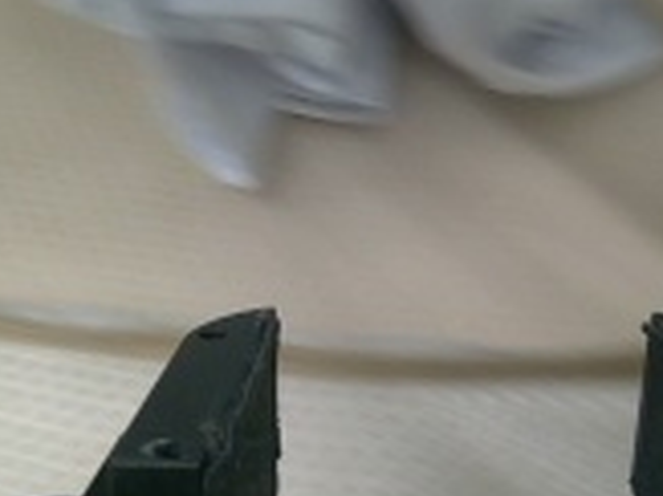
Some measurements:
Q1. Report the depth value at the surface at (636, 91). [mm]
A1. Close to 188 millimeters.

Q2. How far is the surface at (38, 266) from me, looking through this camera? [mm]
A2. About 181 millimeters from the camera.

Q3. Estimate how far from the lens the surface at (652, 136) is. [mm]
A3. Maybe 182 millimeters.

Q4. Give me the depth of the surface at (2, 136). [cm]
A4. 20.2 centimeters.

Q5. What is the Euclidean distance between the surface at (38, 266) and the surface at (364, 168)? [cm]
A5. The distance is about 6.9 centimeters.

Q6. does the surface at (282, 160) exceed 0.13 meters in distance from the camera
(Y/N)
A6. Y

